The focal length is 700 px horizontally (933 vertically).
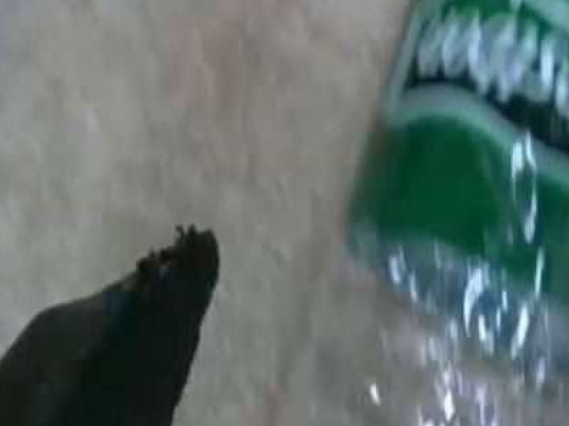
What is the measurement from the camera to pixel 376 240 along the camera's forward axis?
118mm

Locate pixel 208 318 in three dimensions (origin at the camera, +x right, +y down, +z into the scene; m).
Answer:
(-0.018, 0.020, 0.182)

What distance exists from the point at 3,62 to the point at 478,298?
0.16 meters

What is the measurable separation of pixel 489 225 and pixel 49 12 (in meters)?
0.15

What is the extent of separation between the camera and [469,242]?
0.11m

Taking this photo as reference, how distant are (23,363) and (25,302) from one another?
109mm

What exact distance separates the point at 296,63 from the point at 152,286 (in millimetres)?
94

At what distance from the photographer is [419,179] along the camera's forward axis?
11.2cm

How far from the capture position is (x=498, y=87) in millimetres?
107

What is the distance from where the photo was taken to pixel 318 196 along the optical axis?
0.596 ft

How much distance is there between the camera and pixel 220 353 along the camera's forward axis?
179 millimetres

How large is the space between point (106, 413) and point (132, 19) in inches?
5.20

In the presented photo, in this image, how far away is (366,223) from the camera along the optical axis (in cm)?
12.0

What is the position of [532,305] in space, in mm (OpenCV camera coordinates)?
(39, 11, 103)

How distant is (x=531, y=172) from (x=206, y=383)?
100mm

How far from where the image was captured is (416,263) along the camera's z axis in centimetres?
11.3

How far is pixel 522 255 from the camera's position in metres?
0.10

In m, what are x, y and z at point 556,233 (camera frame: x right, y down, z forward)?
(0.042, 0.002, 0.102)
